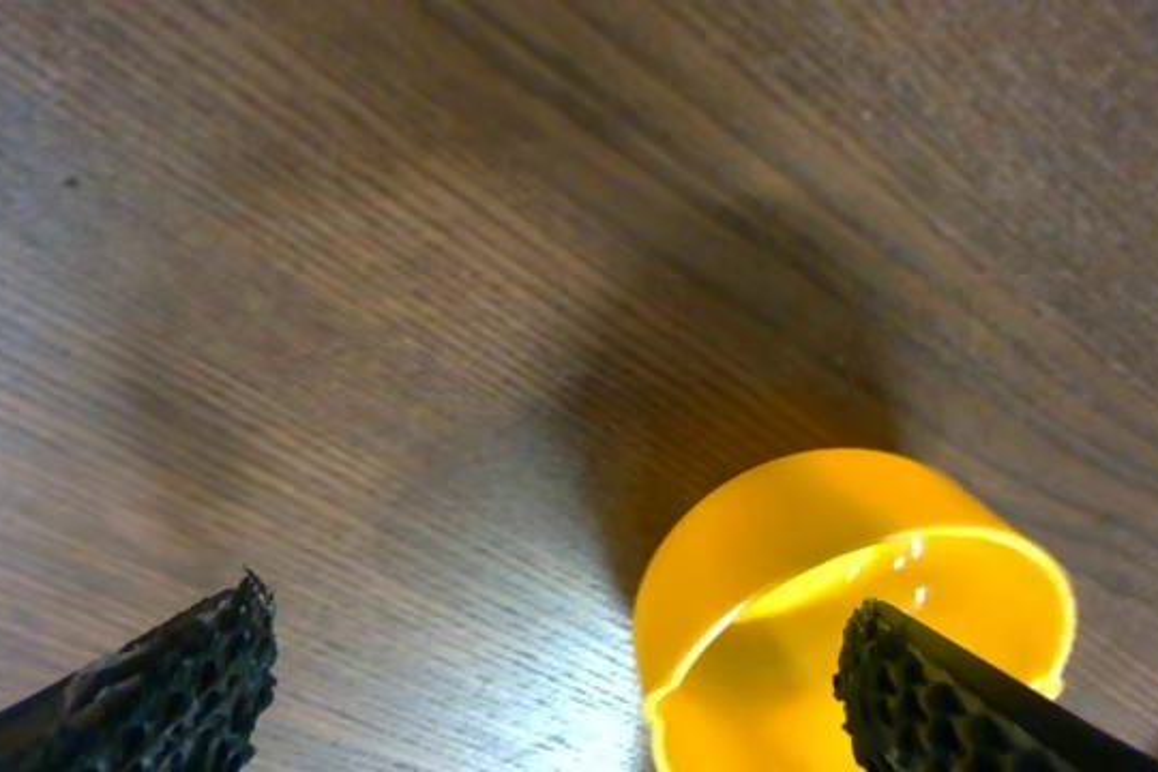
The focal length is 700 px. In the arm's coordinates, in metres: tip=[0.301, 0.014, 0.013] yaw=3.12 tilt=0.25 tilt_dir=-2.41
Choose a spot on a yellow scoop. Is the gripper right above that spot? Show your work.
Yellow scoop: pixel (841, 526)
Spot straight below the gripper: (536, 540)
Error right in the picture ~ 0.036 m
Error up in the picture ~ 0.017 m
Picture right, in the arm's axes = (cos(yaw), sin(yaw)) = (cos(3.12), sin(3.12)) = (-1.000, 0.022)
Picture up, in the arm's axes = (-sin(yaw), cos(yaw)) = (-0.022, -1.000)
Move = error right * picture right + error up * picture up = 0.036 * (-1.000, 0.022) + 0.017 * (-0.022, -1.000) = (-0.036, -0.016) m
New position = tip + move = (0.301, 0.014) + (-0.036, -0.016) = (0.265, -0.002) m
Length of the move = sqrt((-0.036)**2 + (-0.016)**2) = 0.039 m
Lined up (within 0.02 m)? 0.039 >= 0.02, so no
